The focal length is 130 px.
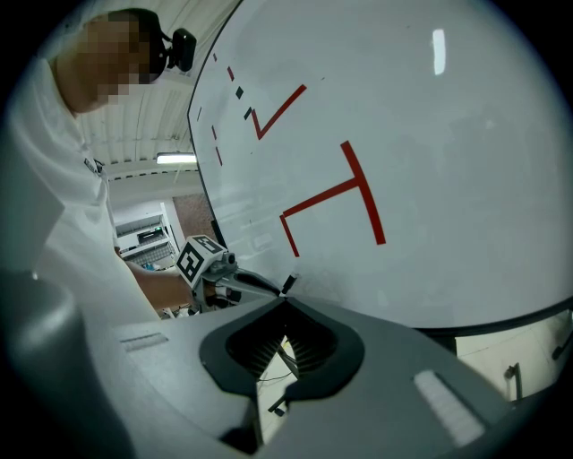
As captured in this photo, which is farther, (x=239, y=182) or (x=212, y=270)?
(x=239, y=182)

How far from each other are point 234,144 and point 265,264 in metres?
0.295

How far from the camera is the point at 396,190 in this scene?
0.366 feet

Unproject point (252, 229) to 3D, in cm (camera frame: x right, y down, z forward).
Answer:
(-8.7, 0.1, 32.3)

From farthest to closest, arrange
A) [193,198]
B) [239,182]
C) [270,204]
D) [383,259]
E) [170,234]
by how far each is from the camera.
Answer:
[193,198], [170,234], [239,182], [270,204], [383,259]

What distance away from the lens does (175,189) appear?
2400mm

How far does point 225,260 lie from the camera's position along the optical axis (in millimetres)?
247

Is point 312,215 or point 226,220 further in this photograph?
point 226,220

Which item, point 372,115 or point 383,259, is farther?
point 383,259

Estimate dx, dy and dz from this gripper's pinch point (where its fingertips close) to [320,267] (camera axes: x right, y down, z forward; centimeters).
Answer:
(6.0, 0.9, 10.8)

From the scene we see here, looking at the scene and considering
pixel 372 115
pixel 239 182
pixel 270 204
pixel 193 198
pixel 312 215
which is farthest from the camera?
pixel 193 198

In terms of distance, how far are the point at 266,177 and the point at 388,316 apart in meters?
0.299

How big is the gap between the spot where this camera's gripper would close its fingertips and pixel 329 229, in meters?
0.111

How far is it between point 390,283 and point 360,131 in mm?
182

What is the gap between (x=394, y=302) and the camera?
14.1cm

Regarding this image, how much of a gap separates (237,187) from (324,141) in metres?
0.235

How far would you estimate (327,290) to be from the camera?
21.8cm

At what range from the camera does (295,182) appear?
0.193 metres

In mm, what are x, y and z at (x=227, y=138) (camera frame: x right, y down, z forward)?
(-146, -222, 277)

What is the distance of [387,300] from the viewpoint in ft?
0.486

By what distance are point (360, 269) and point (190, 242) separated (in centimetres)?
26.8

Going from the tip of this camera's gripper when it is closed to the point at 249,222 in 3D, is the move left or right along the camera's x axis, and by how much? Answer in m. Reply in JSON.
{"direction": "left", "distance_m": 0.087}

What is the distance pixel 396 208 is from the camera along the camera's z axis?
4.59 inches

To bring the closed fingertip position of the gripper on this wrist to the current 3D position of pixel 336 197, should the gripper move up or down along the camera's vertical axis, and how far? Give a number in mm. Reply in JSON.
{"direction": "up", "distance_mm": 93}

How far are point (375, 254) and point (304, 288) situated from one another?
0.158m

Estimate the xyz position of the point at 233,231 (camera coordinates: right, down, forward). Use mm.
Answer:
(-171, 6, 407)

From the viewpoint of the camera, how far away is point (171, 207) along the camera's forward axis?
4692 mm
